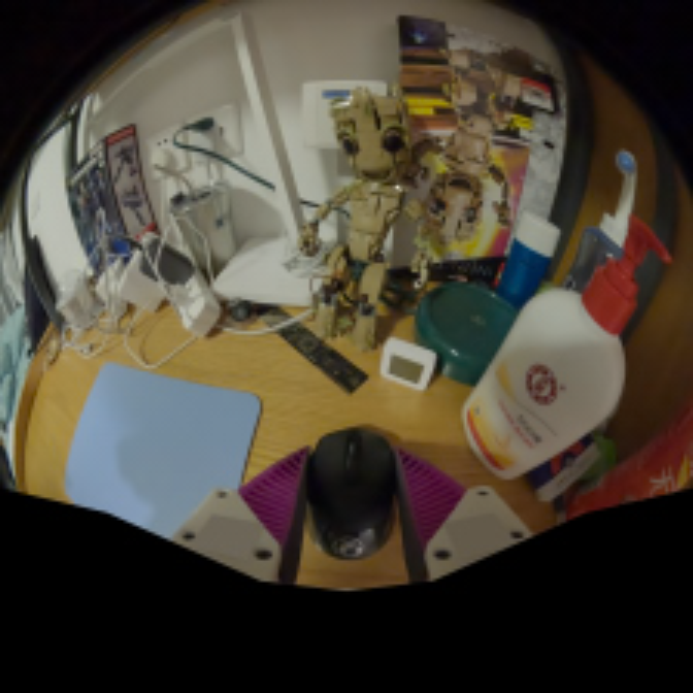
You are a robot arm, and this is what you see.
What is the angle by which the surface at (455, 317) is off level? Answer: 2°
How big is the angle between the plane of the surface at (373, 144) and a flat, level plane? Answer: 87°
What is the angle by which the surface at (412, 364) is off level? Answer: 80°
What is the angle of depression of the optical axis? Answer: 51°
